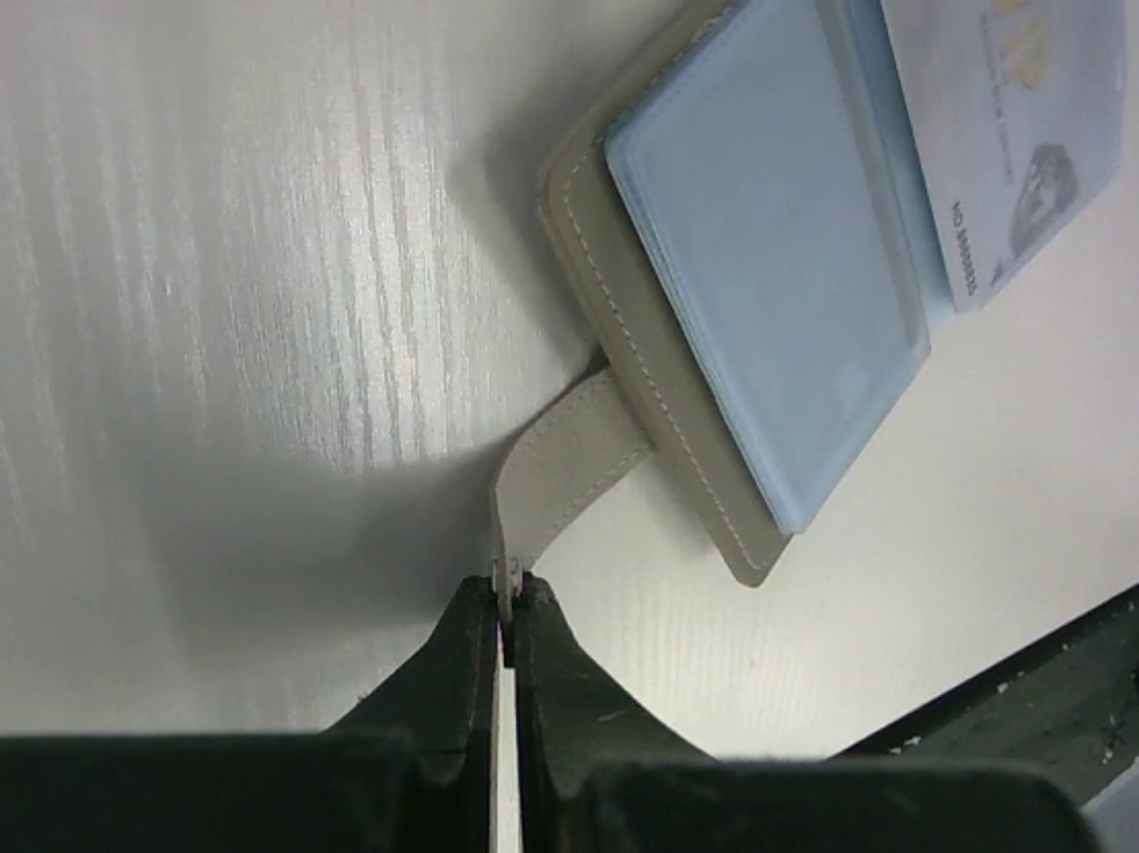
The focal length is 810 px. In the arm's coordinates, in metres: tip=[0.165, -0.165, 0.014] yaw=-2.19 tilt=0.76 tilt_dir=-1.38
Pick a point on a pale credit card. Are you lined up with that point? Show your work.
Pale credit card: at (1012, 83)
Spot straight below the gripper: (493, 586)
Offset right in the image ≈ 0.111 m
Offset up in the image ≈ 0.091 m
Image right, in the arm's axes = (cos(yaw), sin(yaw)) = (cos(-2.19), sin(-2.19)) = (-0.580, -0.814)
Image up, in the arm's axes = (-sin(yaw), cos(yaw)) = (0.814, -0.580)
Move = offset right × image right + offset up × image up = 0.111 × (-0.580, -0.814) + 0.091 × (0.814, -0.580) = (0.010, -0.143) m
New position = tip + move = (0.165, -0.165) + (0.010, -0.143) = (0.175, -0.308) m
Length of the move = √(0.010² + (-0.143)²) = 0.143 m
Lined up (within 0.02 m)? 0.143 ≥ 0.02, so no
